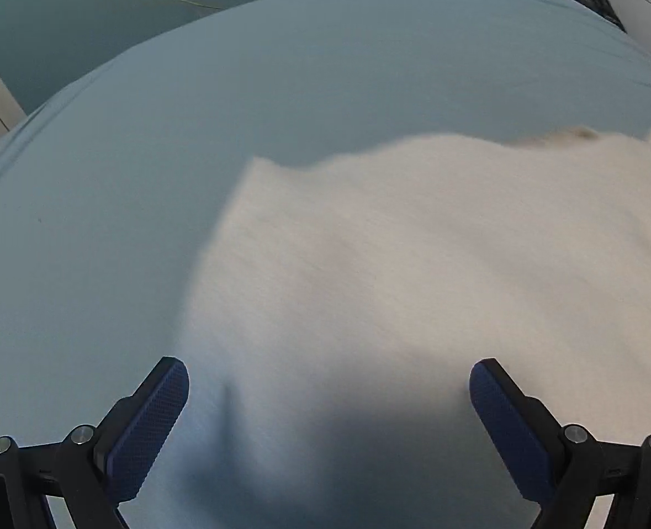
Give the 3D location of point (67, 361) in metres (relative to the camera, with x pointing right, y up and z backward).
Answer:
(-0.176, -0.066, -0.177)

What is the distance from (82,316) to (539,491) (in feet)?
0.849

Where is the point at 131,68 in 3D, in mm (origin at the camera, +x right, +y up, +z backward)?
(-275, 275, -366)

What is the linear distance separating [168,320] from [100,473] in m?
0.133

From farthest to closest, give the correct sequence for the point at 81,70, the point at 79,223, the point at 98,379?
1. the point at 81,70
2. the point at 79,223
3. the point at 98,379

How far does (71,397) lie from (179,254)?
12.4cm

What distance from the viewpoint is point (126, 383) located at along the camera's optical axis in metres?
0.167

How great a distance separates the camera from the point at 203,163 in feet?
0.763

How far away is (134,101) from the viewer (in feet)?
1.024

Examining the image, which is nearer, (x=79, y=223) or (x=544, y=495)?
(x=544, y=495)

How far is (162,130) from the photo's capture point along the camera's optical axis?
0.269 metres

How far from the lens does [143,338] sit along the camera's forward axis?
0.179m

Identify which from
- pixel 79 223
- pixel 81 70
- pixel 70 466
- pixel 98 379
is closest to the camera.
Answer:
pixel 70 466

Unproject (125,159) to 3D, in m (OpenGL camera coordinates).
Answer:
(-0.182, 0.094, -0.261)

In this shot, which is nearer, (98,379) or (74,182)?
(98,379)

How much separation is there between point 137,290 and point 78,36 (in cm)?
145.1

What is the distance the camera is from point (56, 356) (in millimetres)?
179

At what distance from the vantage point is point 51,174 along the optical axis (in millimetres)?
281

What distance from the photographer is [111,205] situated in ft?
0.773

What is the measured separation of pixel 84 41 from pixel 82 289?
1.408 metres

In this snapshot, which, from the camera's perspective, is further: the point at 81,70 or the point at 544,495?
the point at 81,70

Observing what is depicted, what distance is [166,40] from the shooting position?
0.400m

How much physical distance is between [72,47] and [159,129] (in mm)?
1329
